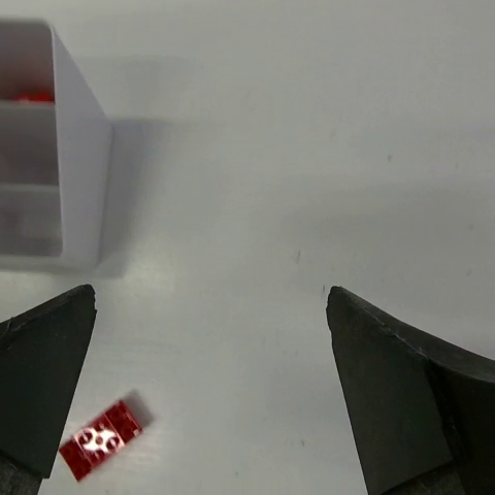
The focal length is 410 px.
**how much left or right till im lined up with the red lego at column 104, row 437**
89 mm to the left.

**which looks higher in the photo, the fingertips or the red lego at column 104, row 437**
The fingertips.

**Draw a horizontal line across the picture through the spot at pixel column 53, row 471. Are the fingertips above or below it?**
Above.

